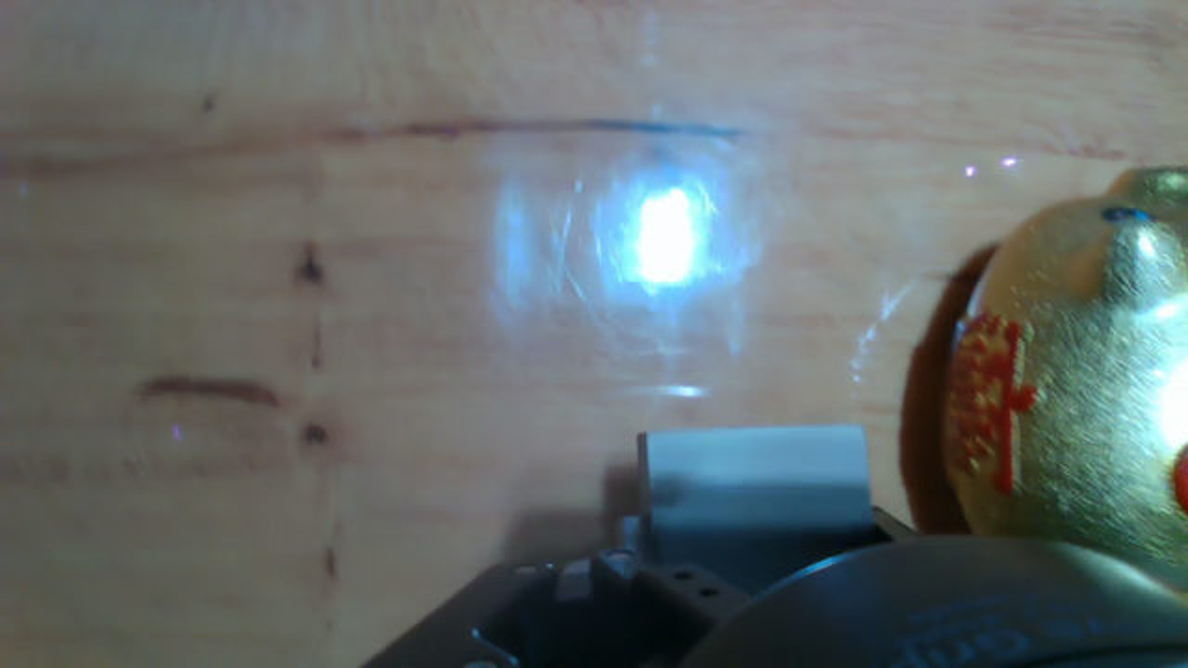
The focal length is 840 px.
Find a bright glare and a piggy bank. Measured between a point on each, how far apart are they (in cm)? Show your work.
Bright glare: at (665, 244), depth: about 36.7 cm
Piggy bank: at (1066, 407), depth: about 26.3 cm
Gap across the image: about 13.3 cm
Depth gap = 36.7 - 26.3 = 10.4 cm
Total distance = sqrt(gap across the image^2 + depth gap^2) = sqrt(13.3^2 + 10.4^2) = 16.9 cm
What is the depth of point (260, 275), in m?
0.367
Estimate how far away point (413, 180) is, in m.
0.368
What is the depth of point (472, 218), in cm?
36.7
